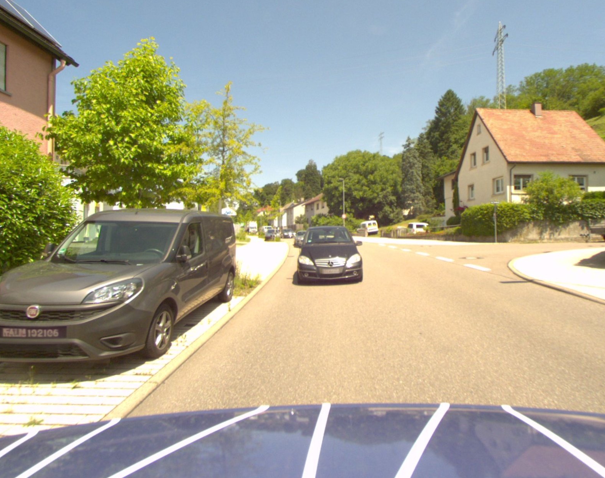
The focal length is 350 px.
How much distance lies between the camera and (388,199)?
5332 cm

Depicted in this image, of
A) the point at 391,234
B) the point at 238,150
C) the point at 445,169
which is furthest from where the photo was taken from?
the point at 445,169

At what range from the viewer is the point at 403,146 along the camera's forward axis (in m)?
52.9

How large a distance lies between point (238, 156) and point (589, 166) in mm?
28141

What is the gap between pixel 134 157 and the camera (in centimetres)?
1051

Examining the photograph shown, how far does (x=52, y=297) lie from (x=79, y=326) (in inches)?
19.0

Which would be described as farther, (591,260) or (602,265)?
(591,260)

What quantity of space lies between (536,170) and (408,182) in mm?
27239

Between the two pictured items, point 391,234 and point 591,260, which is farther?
point 391,234

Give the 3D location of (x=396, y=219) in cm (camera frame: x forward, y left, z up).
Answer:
(5244, -1444, 299)

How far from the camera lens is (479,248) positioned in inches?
805

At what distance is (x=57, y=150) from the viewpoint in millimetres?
11328

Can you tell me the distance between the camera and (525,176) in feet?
81.7

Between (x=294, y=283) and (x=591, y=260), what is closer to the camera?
(x=294, y=283)

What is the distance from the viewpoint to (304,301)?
26.1ft

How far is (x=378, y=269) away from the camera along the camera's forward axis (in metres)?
12.8

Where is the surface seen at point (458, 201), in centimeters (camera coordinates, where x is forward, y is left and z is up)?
(3281, -1511, 361)

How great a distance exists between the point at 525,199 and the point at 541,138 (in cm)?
639

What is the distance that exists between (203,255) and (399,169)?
56.4 m

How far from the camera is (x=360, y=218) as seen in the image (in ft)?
198

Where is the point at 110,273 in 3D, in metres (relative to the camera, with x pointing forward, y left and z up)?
(4.44, 2.30, -0.41)

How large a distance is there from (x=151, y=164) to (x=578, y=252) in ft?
60.7

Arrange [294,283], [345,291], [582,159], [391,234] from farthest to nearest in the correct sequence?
[391,234] > [582,159] > [294,283] > [345,291]
